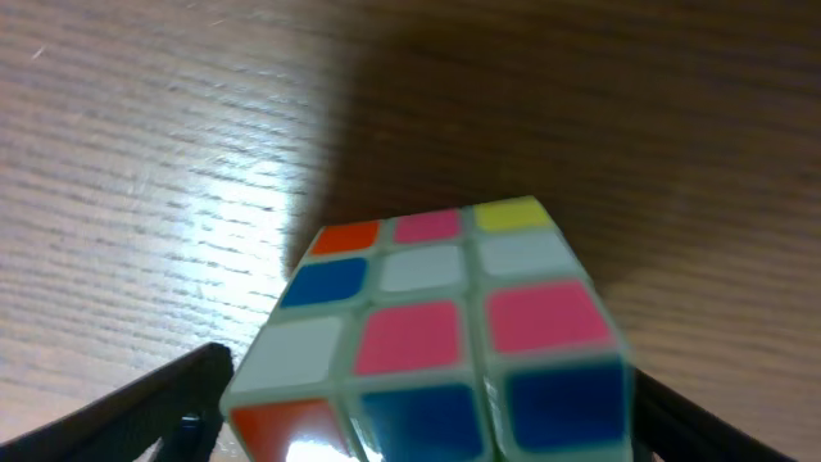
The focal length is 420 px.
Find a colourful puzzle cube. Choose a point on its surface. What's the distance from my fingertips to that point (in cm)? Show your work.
Where the fingertips would meet: pixel (405, 382), depth ≈ 9.5 cm
Colourful puzzle cube: pixel (438, 354), depth ≈ 5.9 cm
Ahead = object depth - fingertip depth = 5.9 - 9.5 = -3.6 cm
Right of the fingertips ≈ 0.5 cm
Down from the fingertips ≈ -1.7 cm
Distance = sqrt(ahead^2 + right^2 + down^2) = sqrt((-3.6)^2 + 0.5^2 + (-1.7)^2) = 4.0 cm
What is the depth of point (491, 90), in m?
0.092
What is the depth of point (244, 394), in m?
0.061
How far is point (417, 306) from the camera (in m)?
0.070
